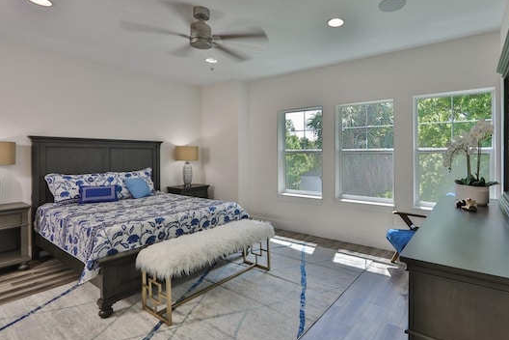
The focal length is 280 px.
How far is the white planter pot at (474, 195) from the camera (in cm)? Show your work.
Edge pixels: (454, 193), (489, 196)
Real size: about 25.4 cm
Size in pixels = sqrt((489 - 454)^2 + (196 - 193)^2) = 35 px
Depth = focal length * real size / size in pixels = 280 * 25.4 / 35 = 203.2 cm
